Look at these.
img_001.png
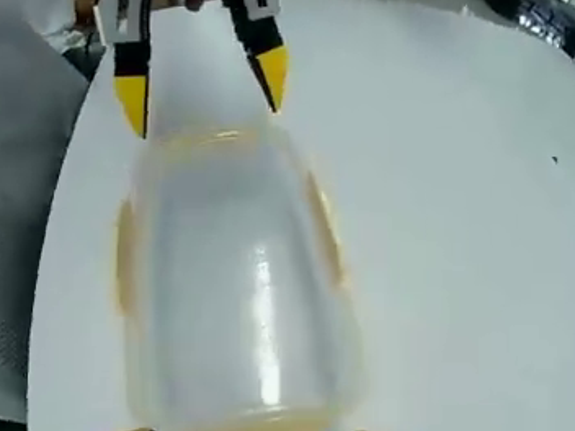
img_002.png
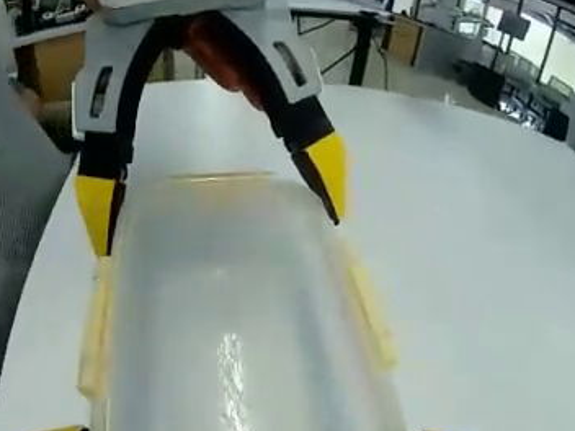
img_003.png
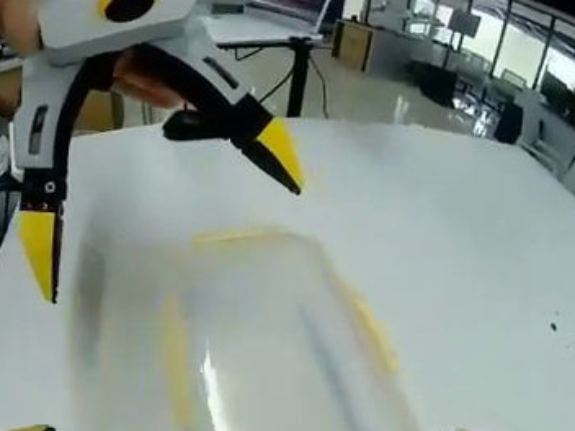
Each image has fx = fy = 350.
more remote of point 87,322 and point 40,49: Point 87,322
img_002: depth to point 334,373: 6.3 in
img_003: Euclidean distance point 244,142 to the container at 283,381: 6.5 in
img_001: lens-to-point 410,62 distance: 17.3 in
